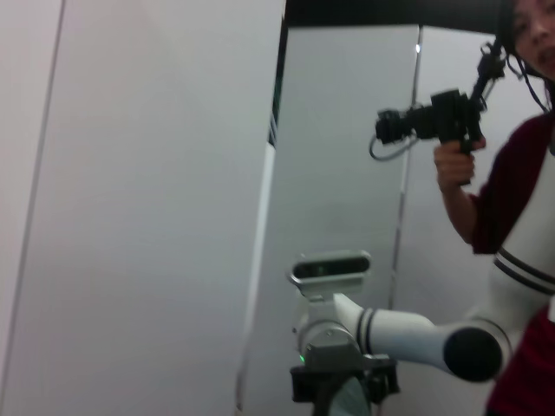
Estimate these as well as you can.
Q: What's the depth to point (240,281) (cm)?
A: 94.1 cm.
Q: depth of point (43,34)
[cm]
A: 92.1 cm.
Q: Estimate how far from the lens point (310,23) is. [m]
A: 5.032 m.
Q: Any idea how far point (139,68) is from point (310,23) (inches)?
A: 172.7 in.
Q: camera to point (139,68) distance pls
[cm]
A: 95.9 cm.
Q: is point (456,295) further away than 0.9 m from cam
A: Yes.
